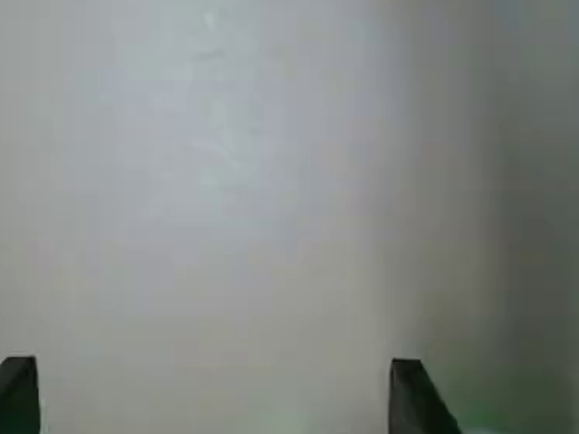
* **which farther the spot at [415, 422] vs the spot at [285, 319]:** The spot at [285, 319].
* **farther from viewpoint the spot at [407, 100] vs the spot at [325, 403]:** The spot at [325, 403].
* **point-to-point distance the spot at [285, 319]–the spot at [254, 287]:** 5 cm.
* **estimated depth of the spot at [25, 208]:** 57 cm.
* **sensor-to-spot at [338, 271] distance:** 61 cm.
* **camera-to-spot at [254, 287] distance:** 61 cm.
